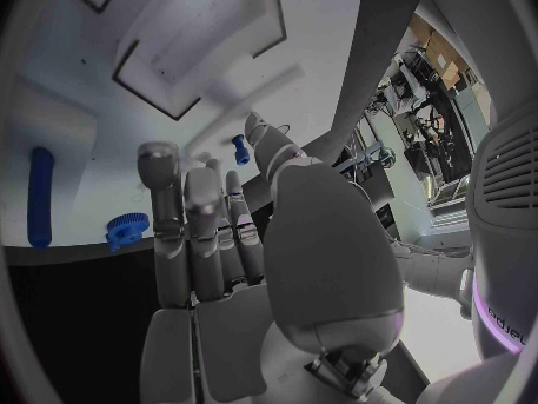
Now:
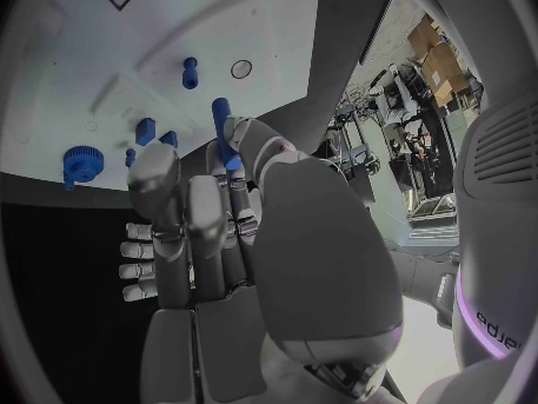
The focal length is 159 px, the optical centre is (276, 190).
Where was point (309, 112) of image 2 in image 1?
[331, 139]
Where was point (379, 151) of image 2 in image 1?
[393, 143]
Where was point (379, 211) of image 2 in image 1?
[399, 204]
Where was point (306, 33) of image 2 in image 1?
[335, 86]
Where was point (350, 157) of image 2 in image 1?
[365, 156]
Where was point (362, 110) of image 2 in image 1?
[371, 104]
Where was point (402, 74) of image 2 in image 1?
[406, 62]
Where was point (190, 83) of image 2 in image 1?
[243, 160]
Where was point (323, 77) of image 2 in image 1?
[346, 111]
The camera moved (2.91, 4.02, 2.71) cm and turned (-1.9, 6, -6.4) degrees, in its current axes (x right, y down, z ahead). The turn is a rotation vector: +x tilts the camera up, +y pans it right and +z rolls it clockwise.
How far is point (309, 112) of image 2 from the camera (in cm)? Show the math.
Same point in image 1: (331, 139)
Lens distortion: too large to triangulate
Estimated depth: about 30.8 cm
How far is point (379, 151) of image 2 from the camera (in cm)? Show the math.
Same point in image 1: (393, 143)
Lens distortion: too large to triangulate
Estimated depth: about 312.9 cm
